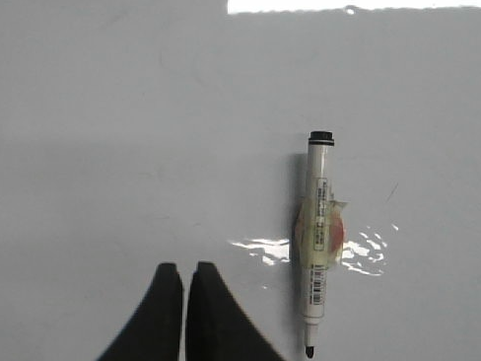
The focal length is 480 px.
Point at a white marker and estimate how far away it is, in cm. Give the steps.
Position in the image: (319, 233)
Edges: (319, 131), (319, 322)
Span in pixels = 322 − 131 = 191 px
Actual span ≈ 11.4 cm
Distance from the camera = focal length × actual span / span in pixels = 480 × 11.4 / 191 = 28.6 cm
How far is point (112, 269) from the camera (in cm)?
31.5
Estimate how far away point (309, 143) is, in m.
0.30
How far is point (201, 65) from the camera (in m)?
0.33
